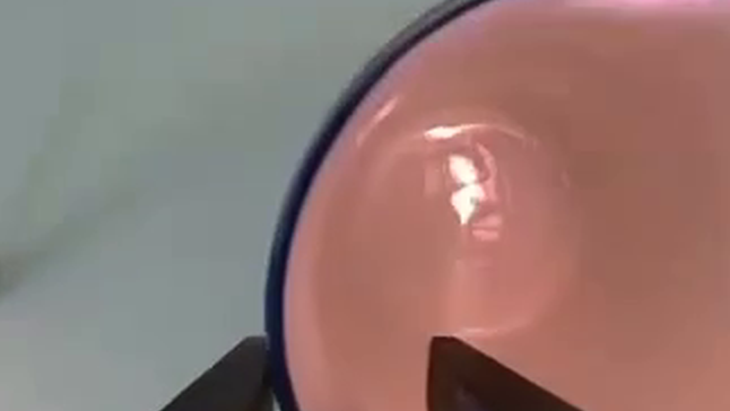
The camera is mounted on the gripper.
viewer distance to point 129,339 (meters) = 0.196
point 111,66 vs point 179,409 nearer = point 179,409
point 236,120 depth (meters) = 0.191
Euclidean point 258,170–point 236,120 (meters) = 0.014
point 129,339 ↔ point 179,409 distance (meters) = 0.127
